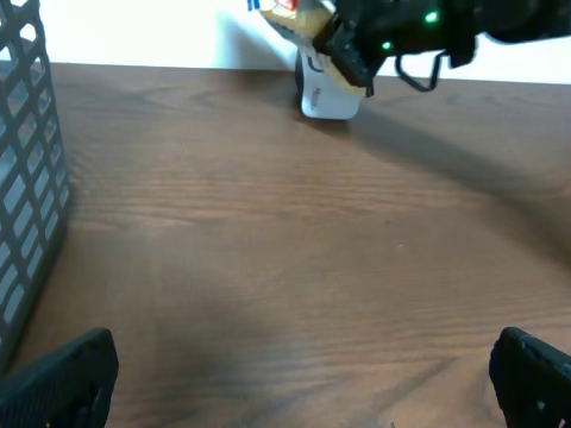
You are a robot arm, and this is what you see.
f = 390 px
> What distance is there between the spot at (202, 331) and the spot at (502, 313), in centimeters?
28.5 cm
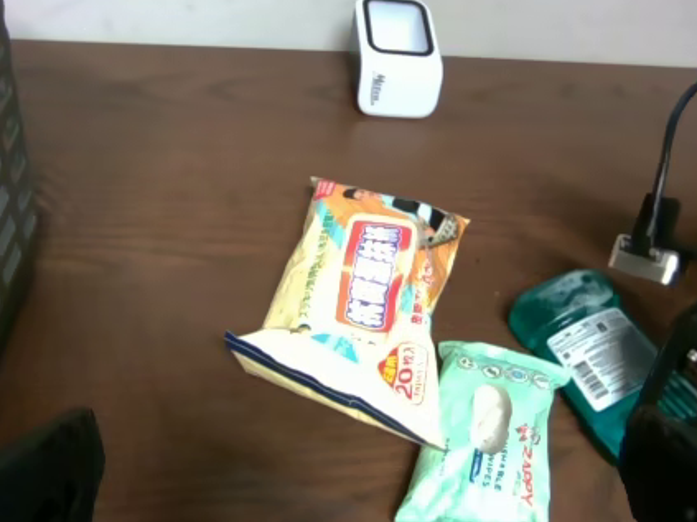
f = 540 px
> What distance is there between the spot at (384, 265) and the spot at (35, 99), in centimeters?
38.4 cm
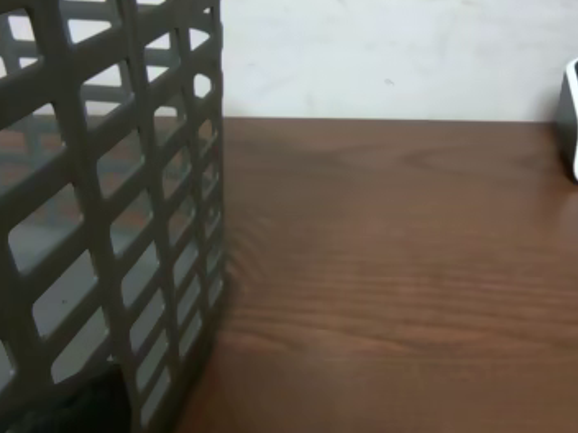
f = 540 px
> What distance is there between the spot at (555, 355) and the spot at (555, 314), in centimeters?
3.6 cm
